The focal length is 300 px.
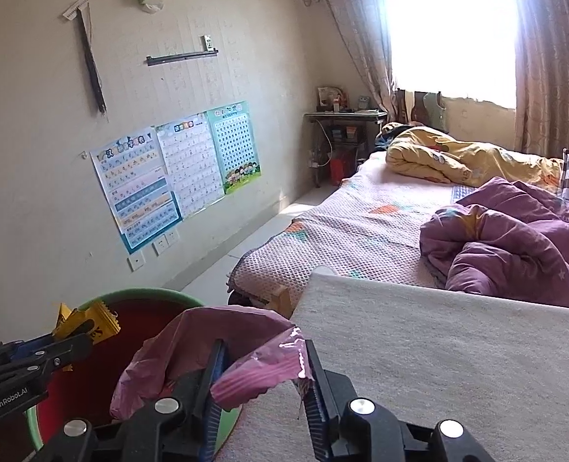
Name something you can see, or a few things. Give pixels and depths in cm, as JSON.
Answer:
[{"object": "mat", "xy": [481, 387], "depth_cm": 21.7}, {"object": "pink bag", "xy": [255, 372], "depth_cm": 8.5}]

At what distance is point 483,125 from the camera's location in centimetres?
214.8

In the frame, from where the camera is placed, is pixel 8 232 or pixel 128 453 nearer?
pixel 128 453

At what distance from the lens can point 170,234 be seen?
1.63 metres

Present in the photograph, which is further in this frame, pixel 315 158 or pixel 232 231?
pixel 315 158

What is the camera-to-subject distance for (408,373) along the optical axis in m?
0.25

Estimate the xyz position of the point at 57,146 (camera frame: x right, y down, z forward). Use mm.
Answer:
(-963, -414, 1012)

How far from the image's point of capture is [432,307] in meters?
0.32

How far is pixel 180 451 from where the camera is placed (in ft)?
0.18

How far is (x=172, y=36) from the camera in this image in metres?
1.38

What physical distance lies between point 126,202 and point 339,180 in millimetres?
1986

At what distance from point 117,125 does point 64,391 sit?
52.96 inches

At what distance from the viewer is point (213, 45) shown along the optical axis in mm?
1642

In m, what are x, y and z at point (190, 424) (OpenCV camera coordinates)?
(-0.024, 0.050, 0.064)

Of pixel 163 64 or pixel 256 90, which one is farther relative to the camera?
pixel 256 90

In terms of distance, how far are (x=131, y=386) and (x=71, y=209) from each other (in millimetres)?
1342

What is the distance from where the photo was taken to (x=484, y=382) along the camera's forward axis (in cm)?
22.1

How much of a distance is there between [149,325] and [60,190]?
114.0cm
